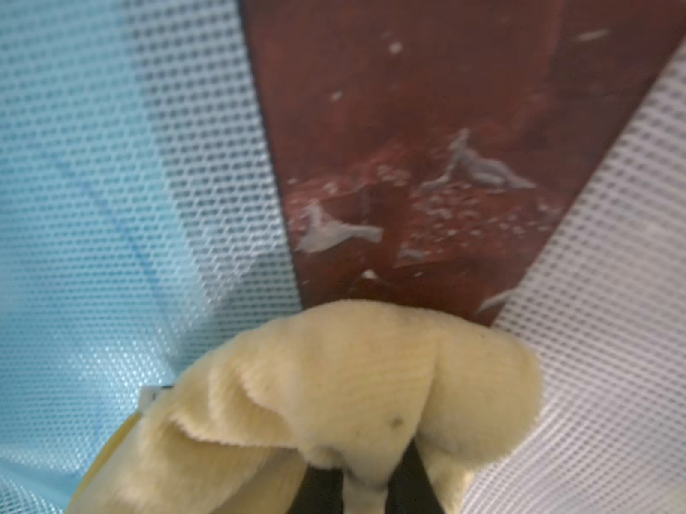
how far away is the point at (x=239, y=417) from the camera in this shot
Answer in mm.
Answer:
Its depth is about 74 mm.
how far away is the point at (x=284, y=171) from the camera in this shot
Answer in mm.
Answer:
Its depth is about 83 mm.
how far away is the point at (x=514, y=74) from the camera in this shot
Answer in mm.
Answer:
Its depth is about 64 mm.
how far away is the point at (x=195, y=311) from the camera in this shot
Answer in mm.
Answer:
Its depth is about 108 mm.
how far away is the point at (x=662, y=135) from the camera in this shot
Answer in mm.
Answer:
Its depth is about 62 mm.
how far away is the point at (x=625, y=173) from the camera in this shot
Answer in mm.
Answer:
Its depth is about 66 mm.
